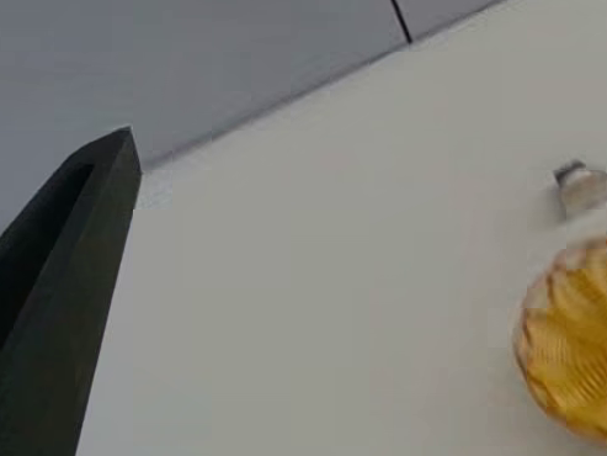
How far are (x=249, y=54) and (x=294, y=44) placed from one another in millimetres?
36

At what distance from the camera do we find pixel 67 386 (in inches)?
3.73

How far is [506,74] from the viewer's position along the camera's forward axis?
590 millimetres

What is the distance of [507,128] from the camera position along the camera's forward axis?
56.2cm

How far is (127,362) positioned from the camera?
1.929 ft

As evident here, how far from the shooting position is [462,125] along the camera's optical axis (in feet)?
1.903

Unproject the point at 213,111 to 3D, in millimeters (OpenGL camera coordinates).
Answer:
(-70, 95, -651)

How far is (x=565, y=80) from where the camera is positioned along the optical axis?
564 millimetres

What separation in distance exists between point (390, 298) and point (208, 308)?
0.138m

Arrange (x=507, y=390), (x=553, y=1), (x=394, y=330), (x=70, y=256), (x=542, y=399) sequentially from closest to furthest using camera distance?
(x=70, y=256)
(x=542, y=399)
(x=507, y=390)
(x=394, y=330)
(x=553, y=1)

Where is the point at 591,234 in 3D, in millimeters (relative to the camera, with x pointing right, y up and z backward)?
(184, -4, -490)

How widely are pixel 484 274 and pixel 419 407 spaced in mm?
96

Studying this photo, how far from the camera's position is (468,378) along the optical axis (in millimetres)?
475

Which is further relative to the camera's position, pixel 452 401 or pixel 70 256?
pixel 452 401

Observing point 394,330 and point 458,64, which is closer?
point 394,330

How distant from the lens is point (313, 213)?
1.944 ft

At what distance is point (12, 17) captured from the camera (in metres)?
0.555

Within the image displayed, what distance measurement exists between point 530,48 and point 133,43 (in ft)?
0.979

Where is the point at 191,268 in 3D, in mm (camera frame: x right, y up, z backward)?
(-82, -29, -611)

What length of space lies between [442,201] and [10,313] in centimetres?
47.9

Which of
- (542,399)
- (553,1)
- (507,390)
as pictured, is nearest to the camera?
(542,399)

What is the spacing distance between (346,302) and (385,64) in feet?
0.713
